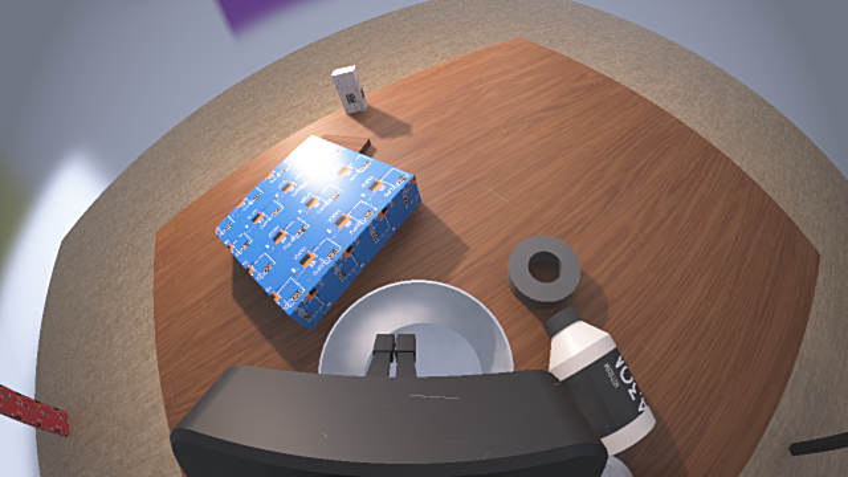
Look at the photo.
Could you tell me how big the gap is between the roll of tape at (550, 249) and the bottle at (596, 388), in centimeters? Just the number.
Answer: 1.4
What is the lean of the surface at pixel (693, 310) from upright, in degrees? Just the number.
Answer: 90
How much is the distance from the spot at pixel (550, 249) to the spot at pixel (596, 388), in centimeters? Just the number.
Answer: 13.5
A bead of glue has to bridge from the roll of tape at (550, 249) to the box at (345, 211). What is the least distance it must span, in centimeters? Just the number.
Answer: 12.1
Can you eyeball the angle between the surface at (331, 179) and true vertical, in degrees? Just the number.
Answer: 90
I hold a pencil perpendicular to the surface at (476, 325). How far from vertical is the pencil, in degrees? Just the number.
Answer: 64
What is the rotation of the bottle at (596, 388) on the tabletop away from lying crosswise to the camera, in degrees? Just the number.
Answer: 69
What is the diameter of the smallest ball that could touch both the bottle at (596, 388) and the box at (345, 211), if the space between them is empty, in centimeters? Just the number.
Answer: 17.6
